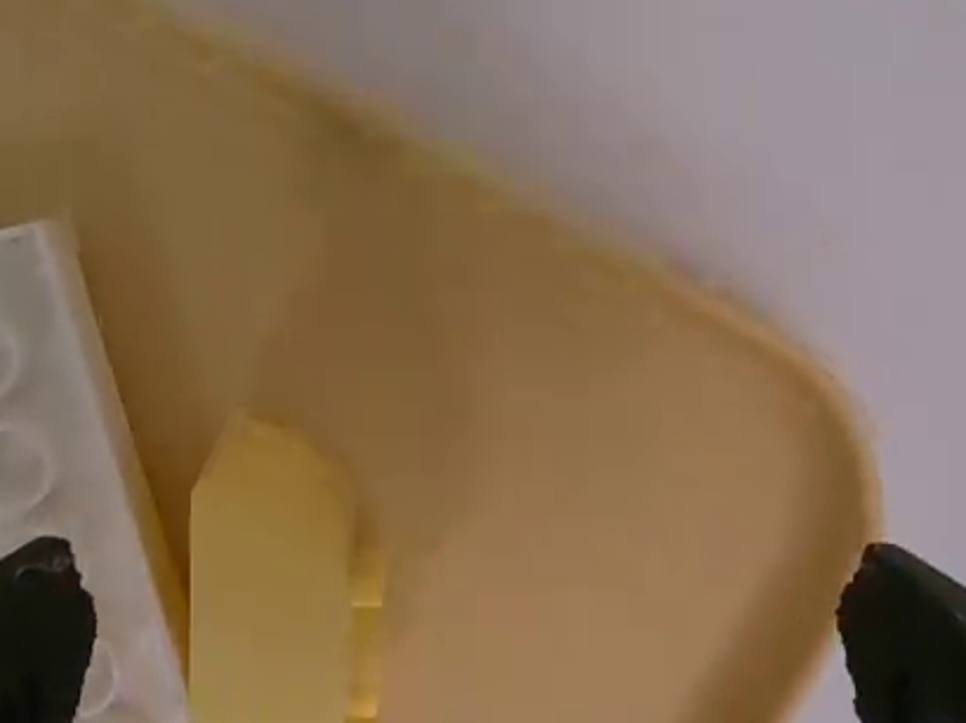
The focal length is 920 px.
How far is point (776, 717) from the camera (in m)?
0.153
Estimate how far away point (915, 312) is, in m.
0.148
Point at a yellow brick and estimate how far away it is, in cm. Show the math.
Location: (269, 632)
Endpoints: (192, 617), (382, 617)
Apparent size = 382 − 192 = 190 px
True size ≈ 2.5 cm
Depth = focal length × true size / apparent size = 920 × 2.5 / 190 = 12.1 cm
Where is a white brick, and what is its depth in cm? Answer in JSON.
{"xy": [17, 467], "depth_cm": 12.7}
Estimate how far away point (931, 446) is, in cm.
15.1
